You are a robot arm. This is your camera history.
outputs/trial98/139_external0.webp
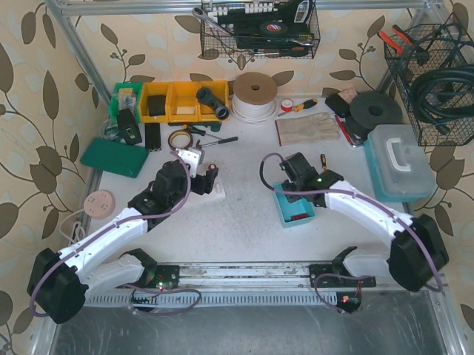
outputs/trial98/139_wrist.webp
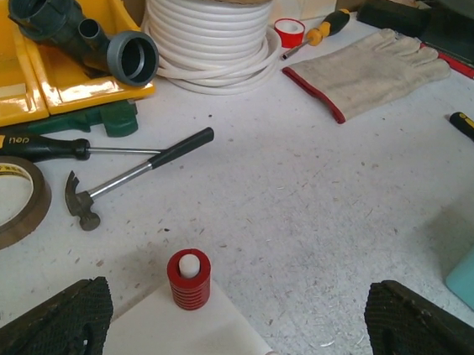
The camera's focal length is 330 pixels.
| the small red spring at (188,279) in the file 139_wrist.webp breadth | 2.7 centimetres. |
